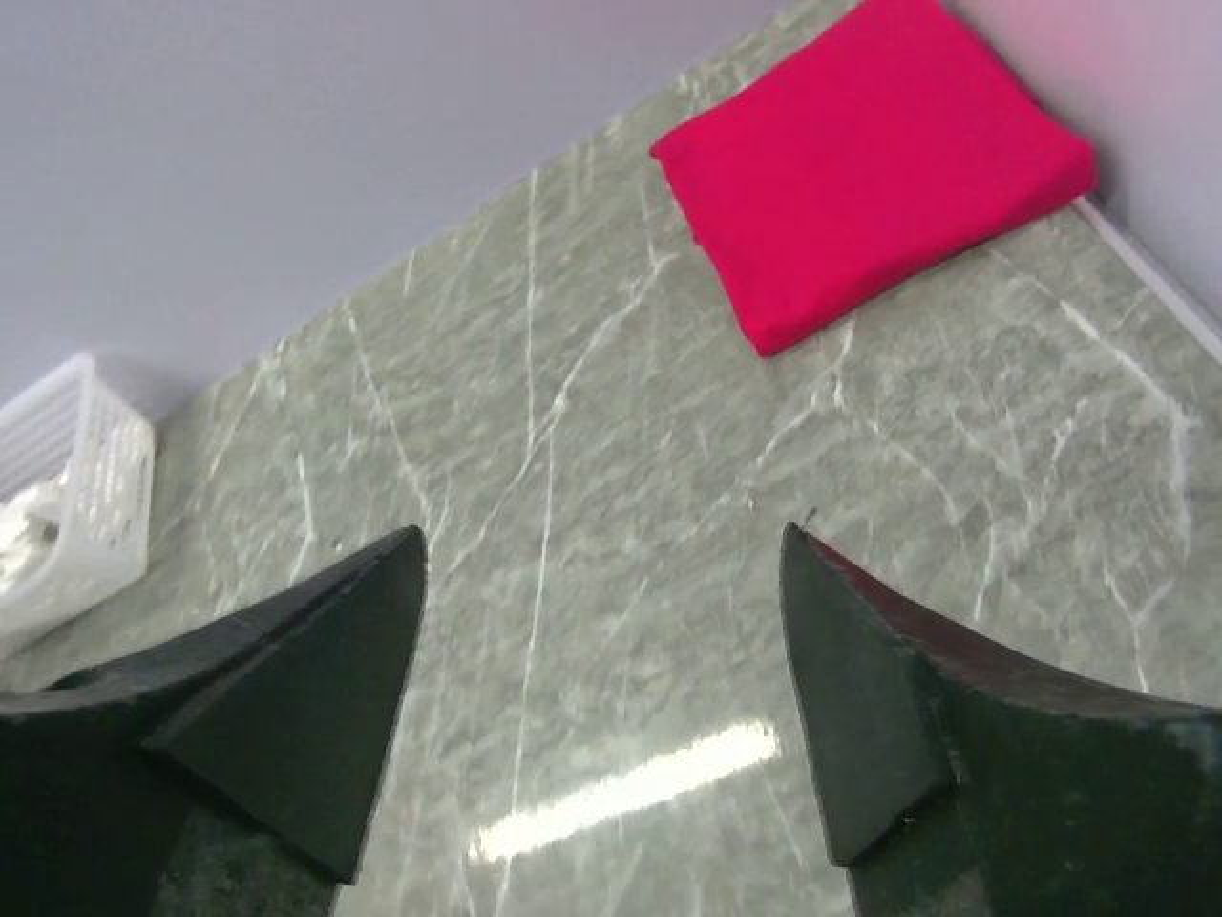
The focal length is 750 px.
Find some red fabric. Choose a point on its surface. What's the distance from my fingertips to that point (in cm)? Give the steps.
Where the fingertips would meet: pixel (599, 548), depth: about 14.9 cm
Red fabric: pixel (888, 148), depth: about 51.3 cm
Ahead = object depth - fingertip depth = 51.3 - 14.9 = 36.4 cm
Right of the fingertips: about 18.6 cm
Down from the fingertips: about -23.0 cm
Straight-line distance = sqrt(ahead^2 + right^2 + down^2) = sqrt(36.4^2 + 18.6^2 + (-23.0)^2) = 46.9 cm
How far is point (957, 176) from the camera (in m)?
0.483
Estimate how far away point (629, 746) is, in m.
0.457
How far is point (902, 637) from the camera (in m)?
0.089
